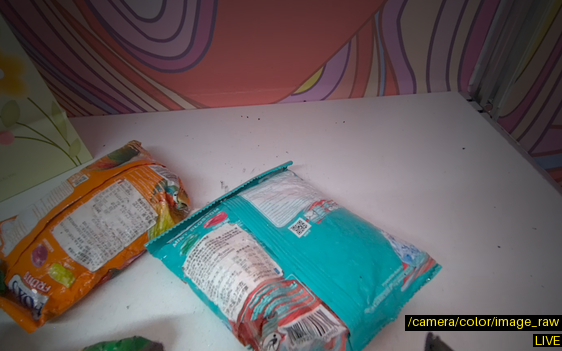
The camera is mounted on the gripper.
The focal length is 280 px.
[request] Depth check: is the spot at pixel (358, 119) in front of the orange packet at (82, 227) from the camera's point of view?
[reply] no
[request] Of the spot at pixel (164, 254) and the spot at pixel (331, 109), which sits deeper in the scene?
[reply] spot at pixel (331, 109)
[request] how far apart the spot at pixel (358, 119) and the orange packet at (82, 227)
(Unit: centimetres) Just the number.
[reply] 29.6
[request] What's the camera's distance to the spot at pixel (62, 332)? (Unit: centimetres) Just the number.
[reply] 17.9
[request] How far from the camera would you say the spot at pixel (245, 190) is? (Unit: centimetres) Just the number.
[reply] 23.7
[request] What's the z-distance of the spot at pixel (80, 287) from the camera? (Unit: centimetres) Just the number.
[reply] 18.5
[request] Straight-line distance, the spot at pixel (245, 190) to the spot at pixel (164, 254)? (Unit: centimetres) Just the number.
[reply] 7.7
